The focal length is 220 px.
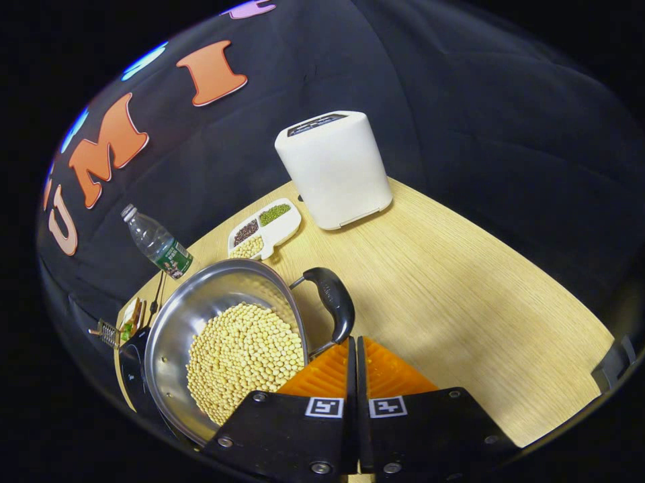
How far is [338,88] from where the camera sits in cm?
44.8

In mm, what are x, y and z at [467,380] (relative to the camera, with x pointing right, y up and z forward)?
(101, -117, 97)

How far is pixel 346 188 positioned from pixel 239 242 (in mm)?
231

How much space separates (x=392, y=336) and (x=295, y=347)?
0.295ft

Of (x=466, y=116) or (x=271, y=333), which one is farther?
(x=466, y=116)

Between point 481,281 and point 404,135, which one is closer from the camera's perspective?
point 481,281

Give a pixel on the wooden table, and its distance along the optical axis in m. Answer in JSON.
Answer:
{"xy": [459, 295], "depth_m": 0.153}

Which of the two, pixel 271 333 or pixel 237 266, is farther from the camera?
pixel 237 266

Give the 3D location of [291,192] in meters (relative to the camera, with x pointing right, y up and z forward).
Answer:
(-0.069, 0.122, 0.457)

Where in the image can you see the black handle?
(333,300)

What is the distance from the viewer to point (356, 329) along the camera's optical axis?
0.176 meters

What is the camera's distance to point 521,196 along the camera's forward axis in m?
0.367

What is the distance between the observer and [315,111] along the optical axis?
0.486m

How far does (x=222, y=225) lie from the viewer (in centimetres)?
50.2

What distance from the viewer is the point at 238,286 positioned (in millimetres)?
252

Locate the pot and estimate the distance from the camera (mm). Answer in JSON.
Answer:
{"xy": [224, 342], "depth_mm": 217}

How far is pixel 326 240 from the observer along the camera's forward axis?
11.21 inches

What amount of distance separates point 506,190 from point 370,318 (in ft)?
1.809

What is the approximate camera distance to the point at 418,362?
0.421ft

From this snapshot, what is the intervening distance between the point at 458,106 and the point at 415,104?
0.137 meters
